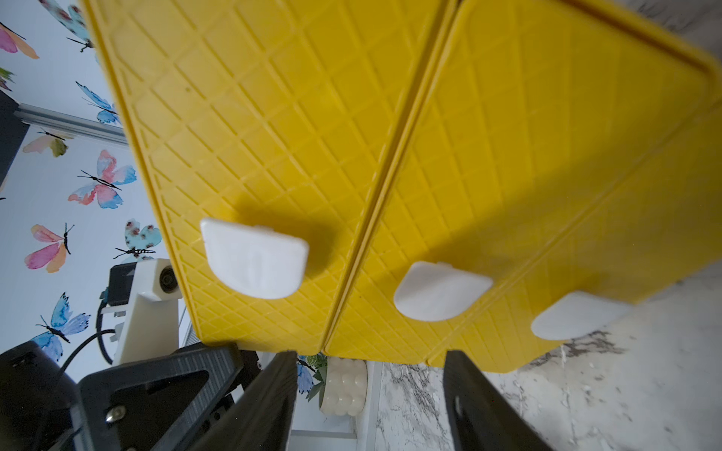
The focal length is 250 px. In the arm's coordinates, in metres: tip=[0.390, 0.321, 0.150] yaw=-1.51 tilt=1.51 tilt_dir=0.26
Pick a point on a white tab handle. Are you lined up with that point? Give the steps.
White tab handle: pixel (255, 258)
Where the gripper would land if lowered straight down: (652, 411)
Offset right in the picture ≈ 0.023 m (measured parallel to the ground, though from here the point appears left of the landing spot)
Offset up in the picture ≈ 0.019 m
Picture right, in the arm's axes = (cos(yaw), sin(yaw)) = (cos(-1.51), sin(-1.51)) = (0.061, -0.998)
Picture up, in the arm's axes = (-sin(yaw), cos(yaw)) = (0.998, 0.061)
Move = offset right × picture right + offset up × picture up = 0.023 × (0.061, -0.998) + 0.019 × (0.998, 0.061) = (0.020, -0.022) m
Goal = tip + move = (0.390, 0.321) + (0.020, -0.022) = (0.410, 0.299) m
Distance to move = √(0.020² + (-0.022)²) = 0.030 m
Lined up (within 0.02 m)? 0.030 ≥ 0.02, so no
